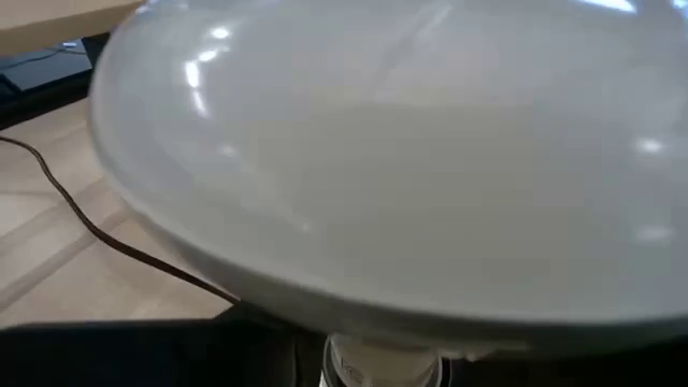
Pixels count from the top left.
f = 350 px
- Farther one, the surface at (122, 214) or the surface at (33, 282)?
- Farther: the surface at (122, 214)
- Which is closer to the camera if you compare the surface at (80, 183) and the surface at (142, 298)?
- The surface at (142, 298).
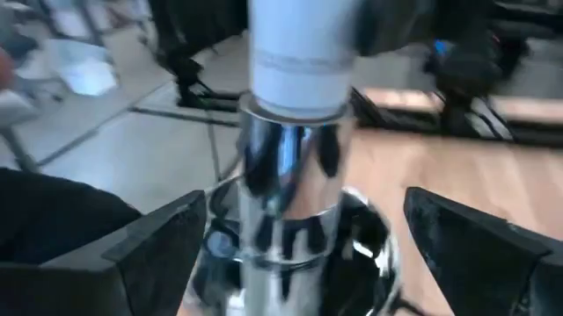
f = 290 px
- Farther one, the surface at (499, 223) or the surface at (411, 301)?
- Farther: the surface at (411, 301)
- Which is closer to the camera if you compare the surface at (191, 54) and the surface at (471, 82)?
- The surface at (471, 82).
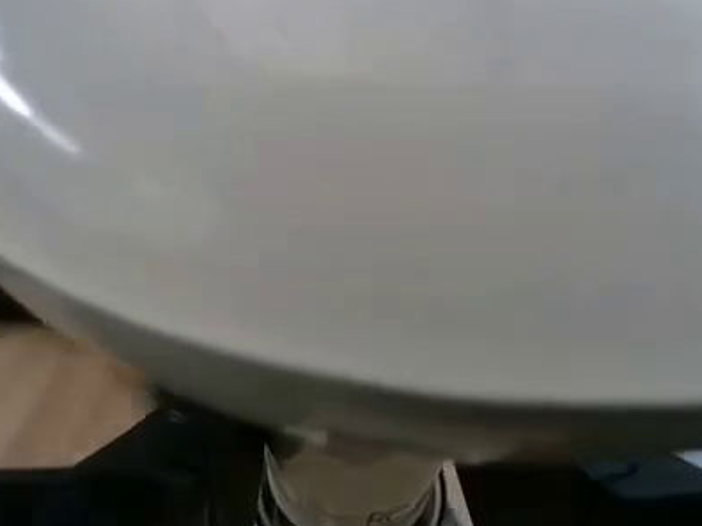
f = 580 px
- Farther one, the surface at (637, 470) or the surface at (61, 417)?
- Farther: the surface at (61, 417)
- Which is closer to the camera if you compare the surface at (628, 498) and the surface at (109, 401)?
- The surface at (628, 498).
